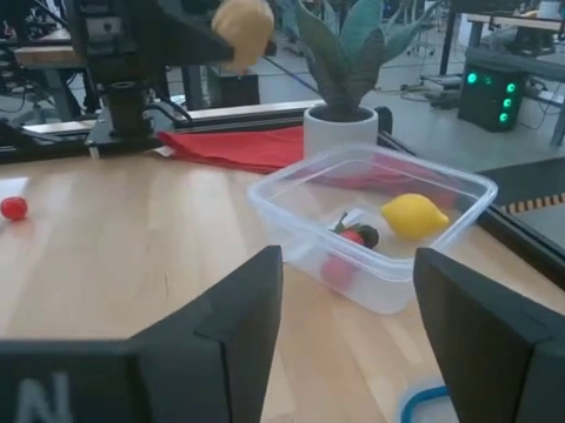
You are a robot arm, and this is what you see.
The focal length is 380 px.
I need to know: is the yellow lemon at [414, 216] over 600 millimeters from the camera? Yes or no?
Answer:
No
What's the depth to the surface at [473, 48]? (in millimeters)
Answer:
Roughly 3173 millimeters
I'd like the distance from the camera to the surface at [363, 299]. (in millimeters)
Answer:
Roughly 297 millimeters
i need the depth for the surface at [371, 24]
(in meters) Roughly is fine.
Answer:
Roughly 0.49 meters
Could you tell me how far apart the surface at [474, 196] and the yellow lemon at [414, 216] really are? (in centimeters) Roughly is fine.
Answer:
Roughly 6 centimeters
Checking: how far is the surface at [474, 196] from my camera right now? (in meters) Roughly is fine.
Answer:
Roughly 0.34 meters
